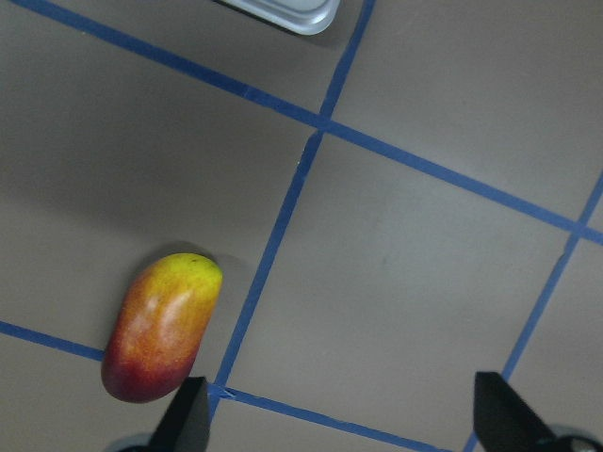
Along the viewing direction, how far away is the spot at (x=240, y=321)? Roughly is fine. Answer: Roughly 36 centimetres
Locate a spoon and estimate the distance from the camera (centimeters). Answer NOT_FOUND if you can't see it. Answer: NOT_FOUND
Give a pixel on a mango, and its distance along the optical axis in centimeters. Answer NOT_FOUND if you can't see it. Answer: (x=163, y=327), 29 centimetres
How far into the scene is the spot at (x=190, y=241), counting from the camera? Roughly is fine. Answer: Roughly 34 centimetres
